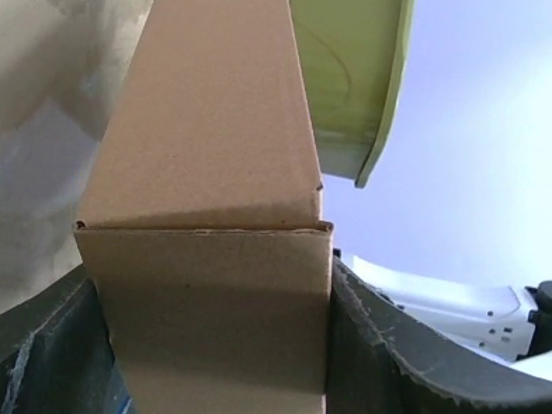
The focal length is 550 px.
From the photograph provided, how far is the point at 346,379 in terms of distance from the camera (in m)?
0.11

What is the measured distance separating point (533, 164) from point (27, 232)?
2.579 ft

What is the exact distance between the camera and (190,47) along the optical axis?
0.16m

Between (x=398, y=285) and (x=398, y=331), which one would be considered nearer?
(x=398, y=331)

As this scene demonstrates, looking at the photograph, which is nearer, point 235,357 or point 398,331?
point 398,331

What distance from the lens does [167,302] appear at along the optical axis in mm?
117

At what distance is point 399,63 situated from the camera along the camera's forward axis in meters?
0.46

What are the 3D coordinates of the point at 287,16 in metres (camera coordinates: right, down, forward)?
(0.004, -0.061, 0.171)

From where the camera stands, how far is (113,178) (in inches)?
4.43

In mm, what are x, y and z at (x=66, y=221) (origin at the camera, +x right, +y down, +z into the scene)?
(-101, 7, 260)

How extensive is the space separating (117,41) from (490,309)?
443mm

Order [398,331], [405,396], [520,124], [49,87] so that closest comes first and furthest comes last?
1. [405,396]
2. [398,331]
3. [49,87]
4. [520,124]

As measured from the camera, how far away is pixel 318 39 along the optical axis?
476 millimetres

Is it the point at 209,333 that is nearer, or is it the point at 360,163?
the point at 209,333

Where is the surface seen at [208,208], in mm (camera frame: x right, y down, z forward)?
(-13, 0, 104)

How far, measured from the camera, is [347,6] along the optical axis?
0.48m

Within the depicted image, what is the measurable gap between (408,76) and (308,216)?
768mm

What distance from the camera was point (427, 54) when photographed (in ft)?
2.65

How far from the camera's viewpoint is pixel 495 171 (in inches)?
33.32

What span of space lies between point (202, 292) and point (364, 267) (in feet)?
1.64

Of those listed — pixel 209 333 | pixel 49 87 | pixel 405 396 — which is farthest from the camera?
pixel 49 87
